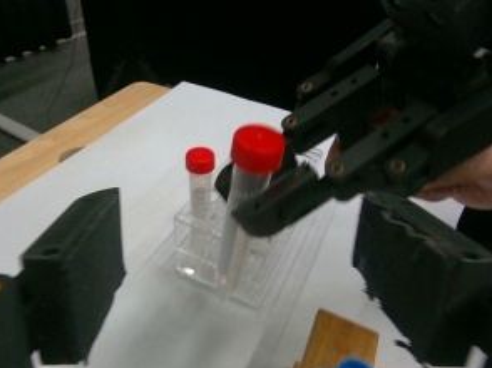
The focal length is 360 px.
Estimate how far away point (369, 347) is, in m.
0.199
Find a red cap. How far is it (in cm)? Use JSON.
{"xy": [258, 139], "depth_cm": 14.6}
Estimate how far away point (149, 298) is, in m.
0.314
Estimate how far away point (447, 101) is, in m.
0.143
